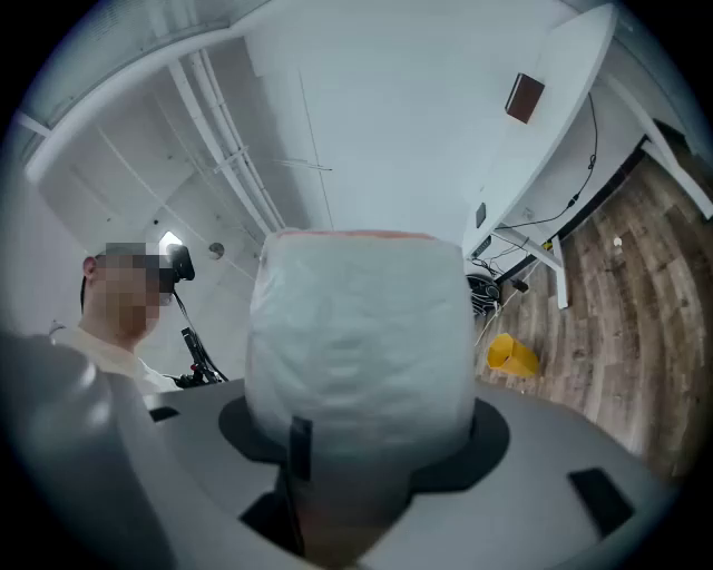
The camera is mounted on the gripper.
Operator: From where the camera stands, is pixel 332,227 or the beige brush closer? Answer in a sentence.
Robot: I can't see the beige brush here.
